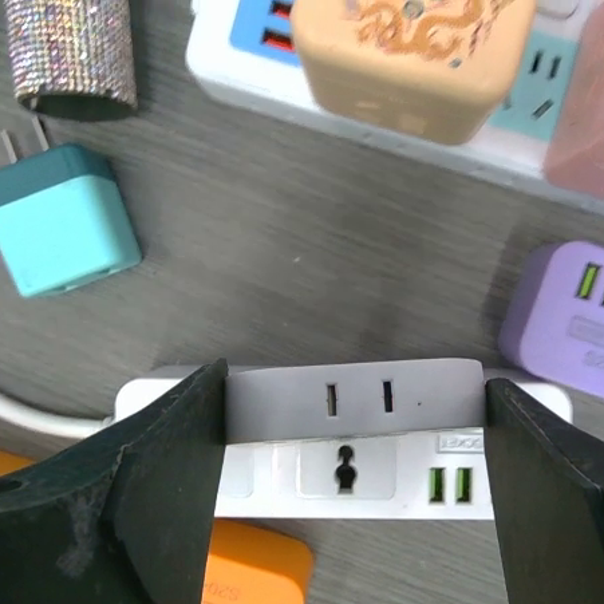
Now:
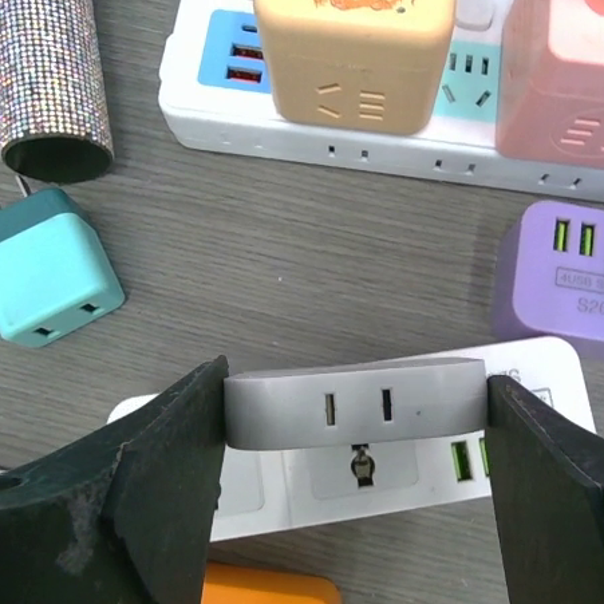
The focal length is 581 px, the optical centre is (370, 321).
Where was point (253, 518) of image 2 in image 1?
[242, 503]
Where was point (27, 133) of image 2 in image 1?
[43, 88]
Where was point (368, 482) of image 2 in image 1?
[348, 490]
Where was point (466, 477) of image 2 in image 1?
[438, 499]
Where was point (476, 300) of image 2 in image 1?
[489, 312]
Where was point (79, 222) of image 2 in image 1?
[98, 185]
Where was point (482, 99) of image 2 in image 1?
[541, 110]
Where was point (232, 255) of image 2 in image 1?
[251, 226]
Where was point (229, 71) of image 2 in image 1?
[266, 34]
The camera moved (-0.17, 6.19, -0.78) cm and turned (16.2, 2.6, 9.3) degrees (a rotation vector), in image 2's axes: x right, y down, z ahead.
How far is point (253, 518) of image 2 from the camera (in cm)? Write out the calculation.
Same point in image 1: (242, 503)
Lens distortion: small
With the camera's turn undone = (242, 503) rotated by (-16.2, -2.6, -9.3) degrees = (243, 735)
Shift in y = 735 - 518 = 217 px
Pixels from centre = 735 - 321 = 414 px
Depth = (focal length * move down - pixels from centre * move ahead) / shift = (581 * 6.19 - 414 * (-0.78)) / 217 = (3596.39 - (-322.92)) / 217 = 3919.31 / 217 = 18.1 cm
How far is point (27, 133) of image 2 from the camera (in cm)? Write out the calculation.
Same point in image 1: (43, 88)
Lens distortion: small
With the camera's turn undone = (43, 88) rotated by (-16.2, -2.6, -9.3) degrees = (8, 314)
Shift in y = 314 - 133 = 181 px
Pixels from centre = 314 - 321 = -7 px
Depth = (focal length * move down - pixels from centre * move ahead) / shift = (581 * 6.19 - (-7) * (-0.78)) / 181 = (3596.39 - 5.46) / 181 = 3590.93 / 181 = 19.8 cm
